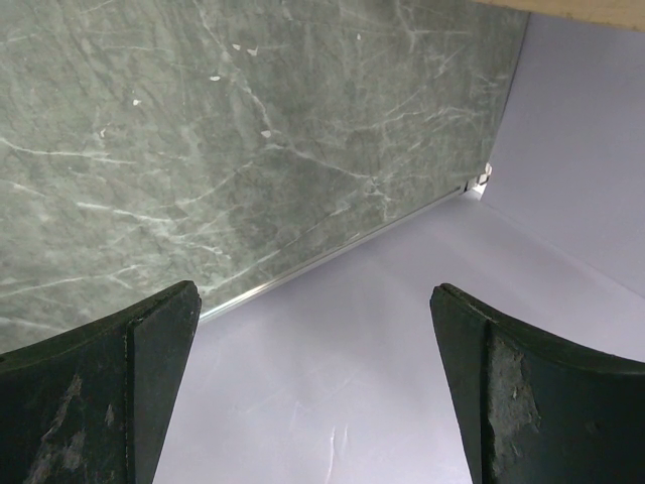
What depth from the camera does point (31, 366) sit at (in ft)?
0.213

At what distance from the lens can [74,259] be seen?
0.353 m

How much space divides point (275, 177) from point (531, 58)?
42.0 cm

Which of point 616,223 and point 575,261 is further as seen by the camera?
point 575,261

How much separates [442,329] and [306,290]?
17.21 inches

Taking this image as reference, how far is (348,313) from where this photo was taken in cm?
54.1

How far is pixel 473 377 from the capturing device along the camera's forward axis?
109 mm

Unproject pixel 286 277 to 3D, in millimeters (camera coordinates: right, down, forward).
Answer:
(-59, 53, 544)

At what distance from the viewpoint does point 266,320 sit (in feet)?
1.745

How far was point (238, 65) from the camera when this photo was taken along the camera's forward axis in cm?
34.2

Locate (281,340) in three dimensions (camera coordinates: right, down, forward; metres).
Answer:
(-0.062, 0.130, 0.510)

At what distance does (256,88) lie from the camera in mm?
363

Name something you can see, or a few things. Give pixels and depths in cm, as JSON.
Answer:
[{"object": "pale wall", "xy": [564, 151], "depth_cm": 57.3}]

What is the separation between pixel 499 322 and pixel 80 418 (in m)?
0.096

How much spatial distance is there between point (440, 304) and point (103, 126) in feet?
0.972

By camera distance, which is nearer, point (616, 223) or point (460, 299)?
point (460, 299)

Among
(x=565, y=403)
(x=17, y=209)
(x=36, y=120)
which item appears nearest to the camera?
(x=565, y=403)

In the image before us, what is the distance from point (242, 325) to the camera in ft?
1.723
